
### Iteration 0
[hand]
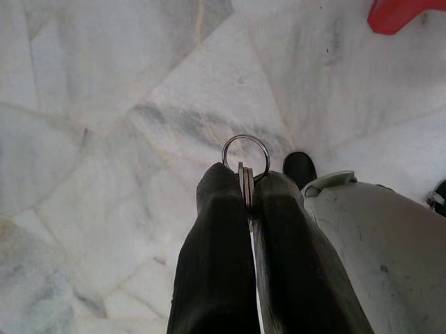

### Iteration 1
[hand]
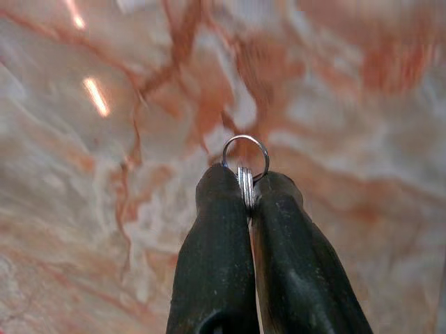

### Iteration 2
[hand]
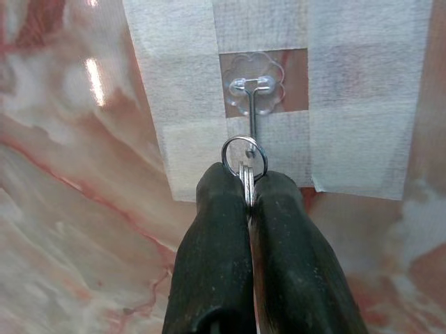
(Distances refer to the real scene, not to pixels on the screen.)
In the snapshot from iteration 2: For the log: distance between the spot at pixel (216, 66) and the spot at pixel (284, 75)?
2.6 centimeters
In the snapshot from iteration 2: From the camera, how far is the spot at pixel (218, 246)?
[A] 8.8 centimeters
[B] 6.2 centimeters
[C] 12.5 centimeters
[B]
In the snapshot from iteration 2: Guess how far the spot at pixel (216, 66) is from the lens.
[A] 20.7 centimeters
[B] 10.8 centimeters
[B]
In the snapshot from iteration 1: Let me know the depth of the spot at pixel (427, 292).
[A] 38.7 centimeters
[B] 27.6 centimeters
[B]
